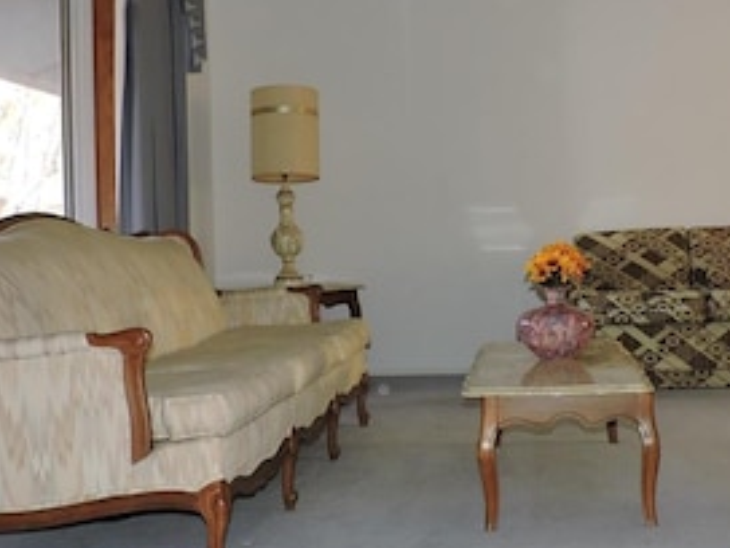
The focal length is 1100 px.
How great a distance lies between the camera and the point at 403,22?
629 cm

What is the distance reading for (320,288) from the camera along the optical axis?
193 inches

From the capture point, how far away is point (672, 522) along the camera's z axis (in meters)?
2.98

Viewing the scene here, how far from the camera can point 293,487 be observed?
3.45 meters

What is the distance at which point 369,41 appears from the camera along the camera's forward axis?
250 inches

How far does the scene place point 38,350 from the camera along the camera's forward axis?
2679 mm

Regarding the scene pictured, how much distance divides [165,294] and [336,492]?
3.05ft

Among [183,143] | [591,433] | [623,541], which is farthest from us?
[183,143]

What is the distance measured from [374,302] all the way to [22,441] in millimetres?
3778

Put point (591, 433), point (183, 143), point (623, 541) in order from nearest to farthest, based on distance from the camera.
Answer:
point (623, 541) → point (591, 433) → point (183, 143)

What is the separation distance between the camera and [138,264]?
3.90m

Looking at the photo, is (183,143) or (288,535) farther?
(183,143)

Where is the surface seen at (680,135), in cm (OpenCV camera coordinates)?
(180, -79, 611)

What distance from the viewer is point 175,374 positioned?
310 cm

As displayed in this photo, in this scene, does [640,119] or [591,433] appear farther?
[640,119]

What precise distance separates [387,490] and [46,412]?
49.3 inches

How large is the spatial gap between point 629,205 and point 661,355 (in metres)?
1.08

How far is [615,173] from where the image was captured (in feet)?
20.2

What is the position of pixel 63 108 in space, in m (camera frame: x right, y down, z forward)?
(-1.35, -0.76, 5.22)

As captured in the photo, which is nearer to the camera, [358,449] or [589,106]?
[358,449]

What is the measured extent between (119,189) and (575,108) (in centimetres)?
262

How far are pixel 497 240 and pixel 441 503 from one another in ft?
10.1

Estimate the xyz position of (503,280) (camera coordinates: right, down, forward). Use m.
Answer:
(0.80, 0.04, 6.25)
